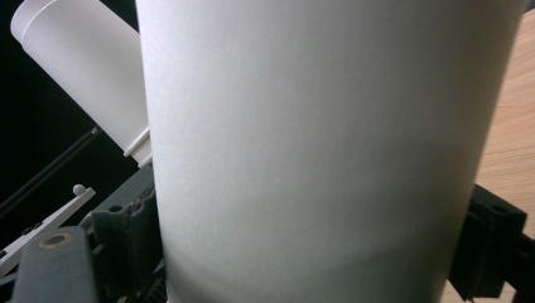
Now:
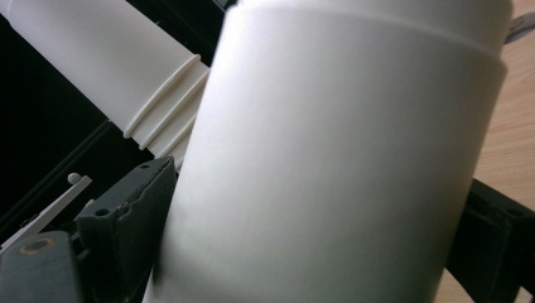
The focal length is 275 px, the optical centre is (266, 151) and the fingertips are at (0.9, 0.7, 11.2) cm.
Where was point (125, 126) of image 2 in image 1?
[127, 145]
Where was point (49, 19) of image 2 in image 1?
[61, 43]
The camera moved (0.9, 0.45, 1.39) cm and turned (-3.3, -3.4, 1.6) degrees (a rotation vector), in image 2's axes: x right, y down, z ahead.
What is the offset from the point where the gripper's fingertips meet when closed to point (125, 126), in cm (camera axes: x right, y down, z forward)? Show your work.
Match in image 1: (127, 145)
Lens distortion: small
With the camera's turn undone = (127, 145) rotated by (3.3, 3.4, -1.6) degrees = (146, 133)
Parallax in x = 146 − 125 = 21 px
Pixels from centre = 146 − 266 = -120 px
Depth = (focal length × move right − pixels from centre × move ahead) / parallax = (275 × 0.9 − (-120) × 1.39) / 21 = (247.5 − (-166.8)) / 21 = 414.3 / 21 = 19.7 cm
Right of the camera = (x − centre x) × depth / focal length = (125 − 266) × 19.7 / 275 = -10.1 cm
Down from the camera = (y − centre y) × depth / focal length = (126 − 151) × 19.7 / 275 = -1.8 cm
Offset = (right, down, depth) − fingertips = (-10.1, -1.8, 19.7) − (0.9, 0.7, 11.2) = (-11.0, -2.5, 8.5) cm
Between the fingers? no
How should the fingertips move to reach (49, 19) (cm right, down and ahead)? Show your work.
Match in image 1: (61, 43)
Lens distortion: small
With the camera's turn undone = (61, 43) rotated by (3.3, 3.4, -1.6) degrees = (78, 35)
Parallax in x = 78 − 49 = 29 px
Pixels from centre = 78 − 266 = -188 px
Depth = (focal length × move right − pixels from centre × move ahead) / parallax = (275 × 0.9 − (-188) × 1.39) / 29 = (247.5 − (-261.32)) / 29 = 508.82 / 29 = 17.5 cm
Right of the camera = (x − centre x) × depth / focal length = (49 − 266) × 17.5 / 275 = -13.8 cm
Down from the camera = (y − centre y) × depth / focal length = (19 − 151) × 17.5 / 275 = -8.4 cm
Offset = (right, down, depth) − fingertips = (-13.8, -8.4, 17.5) − (0.9, 0.7, 11.2) = (-14.7, -9.1, 6.3) cm
Between the fingers? no
